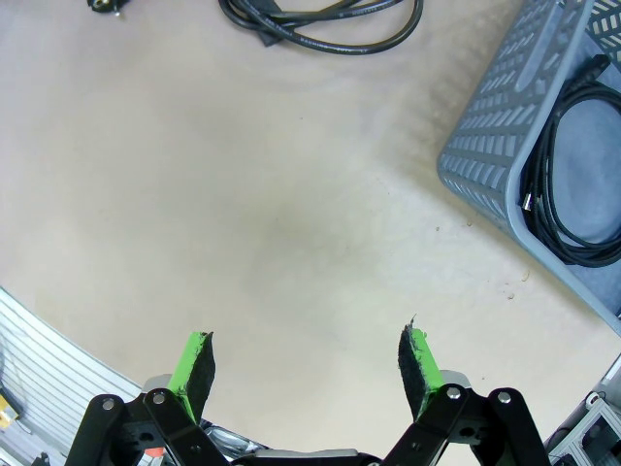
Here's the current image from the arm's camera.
Say the depth of the point at x=243, y=421. Report lengths in cm. Just the number.
31.6
Give me the range from the camera to the point at x=486, y=392. Report lengths in cm. Just the number.
30.0
What's the depth to the point at x=303, y=78? Report lengths in cm. Just the number.
22.7
Range to the point at x=174, y=76? Report lengths in cm. Just the number.
22.7
Tell me the distance between the camera and the point at x=599, y=137. Report lengths in cm. Just the number.
22.3
From the camera, how far is the point at x=573, y=211? Report lengths in cm. Just the number.
24.3
What's the z-distance of the point at x=249, y=159 from the camera? Report lengths in cm. Just the number.
24.4
